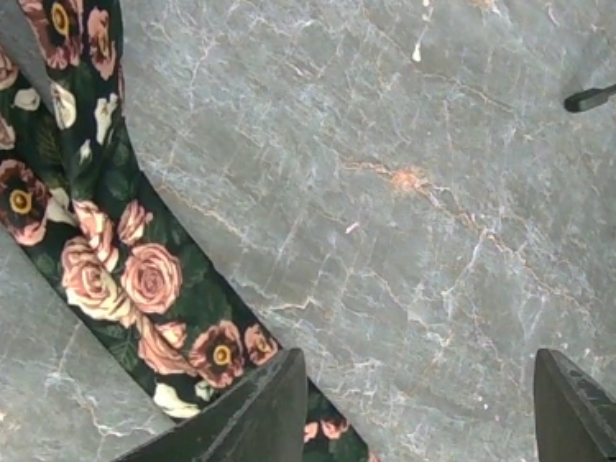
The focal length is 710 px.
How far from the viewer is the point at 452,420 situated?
1.154ft

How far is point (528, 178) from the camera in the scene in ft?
1.23

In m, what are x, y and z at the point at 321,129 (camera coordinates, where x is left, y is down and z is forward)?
(-0.007, -0.041, 0.292)

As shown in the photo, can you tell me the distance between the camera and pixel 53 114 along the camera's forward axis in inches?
8.98

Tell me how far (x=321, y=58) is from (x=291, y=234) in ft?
0.23

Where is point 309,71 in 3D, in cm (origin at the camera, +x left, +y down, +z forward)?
(-0.2, -6.3, 28.8)

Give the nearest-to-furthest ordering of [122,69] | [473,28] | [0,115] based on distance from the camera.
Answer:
1. [0,115]
2. [122,69]
3. [473,28]

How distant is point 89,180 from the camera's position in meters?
0.22

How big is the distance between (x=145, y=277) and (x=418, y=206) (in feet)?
0.45

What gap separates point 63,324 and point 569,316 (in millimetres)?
290

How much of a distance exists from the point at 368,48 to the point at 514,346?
0.594ft

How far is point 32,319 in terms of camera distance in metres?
0.23

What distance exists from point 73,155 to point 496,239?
221mm

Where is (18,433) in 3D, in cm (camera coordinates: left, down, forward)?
(8.8, 6.3, 23.3)

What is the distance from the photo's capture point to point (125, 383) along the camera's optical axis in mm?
251

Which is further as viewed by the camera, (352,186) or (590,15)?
(590,15)

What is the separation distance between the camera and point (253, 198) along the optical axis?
10.88 inches

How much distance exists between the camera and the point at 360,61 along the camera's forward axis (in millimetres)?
302

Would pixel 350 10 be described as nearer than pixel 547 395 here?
No

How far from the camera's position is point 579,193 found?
406mm

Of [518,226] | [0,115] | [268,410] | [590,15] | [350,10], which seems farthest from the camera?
[590,15]

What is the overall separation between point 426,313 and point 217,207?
0.12 m

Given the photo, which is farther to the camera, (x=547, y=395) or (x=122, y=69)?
(x=122, y=69)
